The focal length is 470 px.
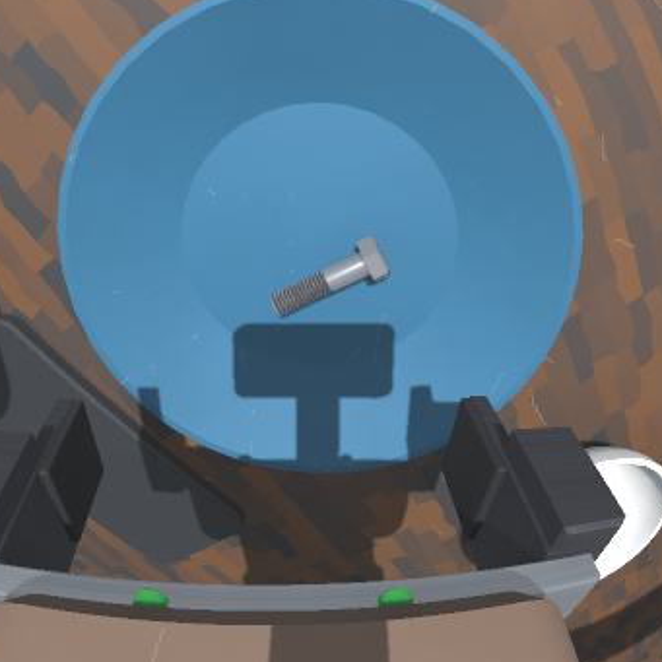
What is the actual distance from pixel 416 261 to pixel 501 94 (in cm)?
6.0

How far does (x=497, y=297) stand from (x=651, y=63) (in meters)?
0.104

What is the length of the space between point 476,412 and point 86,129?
4.87 inches

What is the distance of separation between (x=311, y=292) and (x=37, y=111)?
0.371 feet

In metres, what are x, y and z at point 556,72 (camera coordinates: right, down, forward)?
(0.074, -0.083, 0.124)

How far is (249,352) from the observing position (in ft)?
0.541

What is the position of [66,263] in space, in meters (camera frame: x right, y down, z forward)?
(-0.081, -0.023, 0.128)

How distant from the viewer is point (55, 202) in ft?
0.465

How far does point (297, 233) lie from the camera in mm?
146

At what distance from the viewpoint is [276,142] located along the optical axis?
13.3cm

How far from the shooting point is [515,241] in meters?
0.138

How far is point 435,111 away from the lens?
4.88 inches

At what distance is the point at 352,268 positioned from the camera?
141 mm

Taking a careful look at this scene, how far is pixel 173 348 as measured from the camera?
15.5cm
